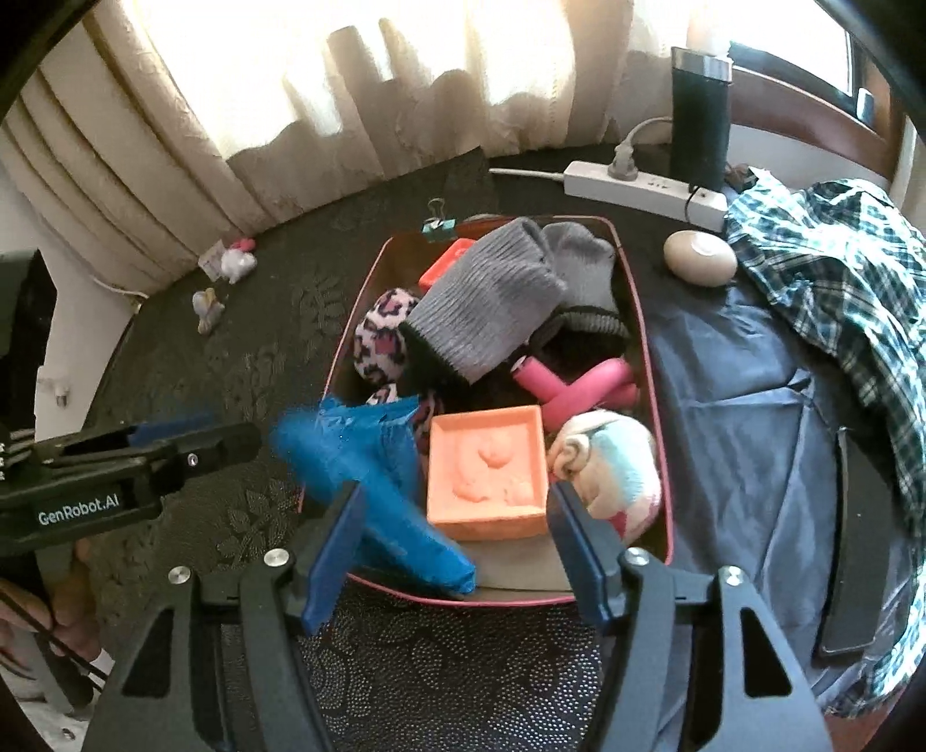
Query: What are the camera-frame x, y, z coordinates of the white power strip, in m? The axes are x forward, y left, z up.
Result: (0.279, -0.207, 0.205)
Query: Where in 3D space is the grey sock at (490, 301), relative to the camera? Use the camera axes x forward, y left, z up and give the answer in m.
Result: (0.161, -0.016, 0.043)
